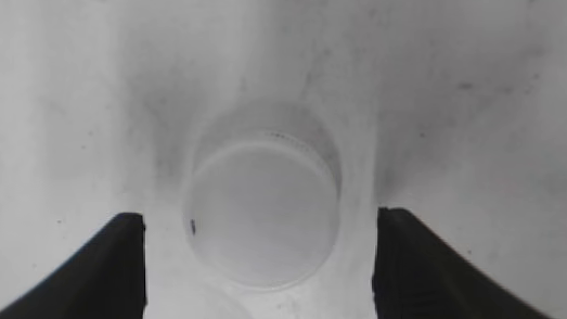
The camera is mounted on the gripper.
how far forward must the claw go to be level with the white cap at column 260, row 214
19 millimetres
